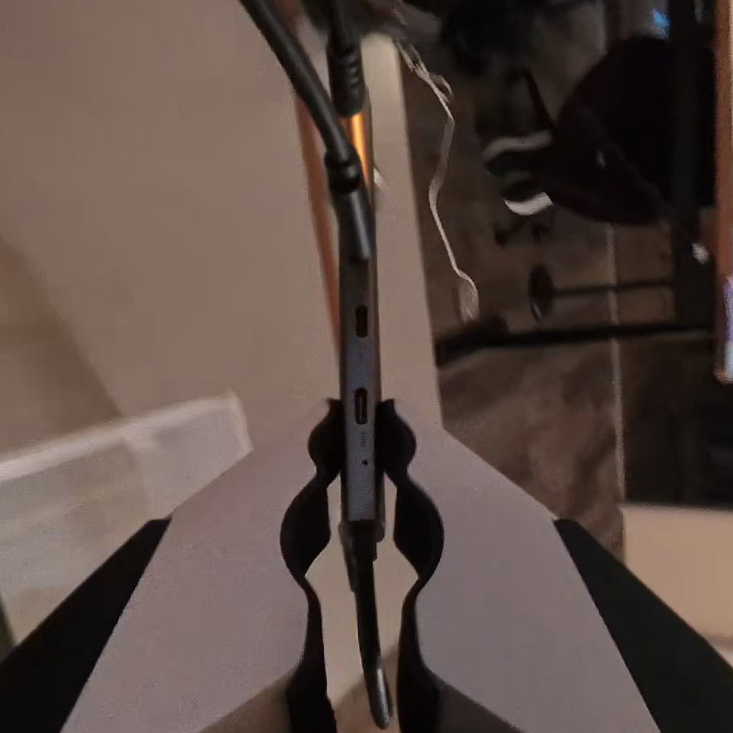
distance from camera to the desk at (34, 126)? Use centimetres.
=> 37.8 centimetres from the camera.
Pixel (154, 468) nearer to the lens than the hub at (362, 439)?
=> Nope.
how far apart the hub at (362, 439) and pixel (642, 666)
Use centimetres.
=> Somewhere around 7.0 centimetres.
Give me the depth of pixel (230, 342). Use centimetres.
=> That's 48.5 centimetres.
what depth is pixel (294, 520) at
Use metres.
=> The depth is 0.095 metres.
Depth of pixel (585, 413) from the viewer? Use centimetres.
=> Around 341.6 centimetres.
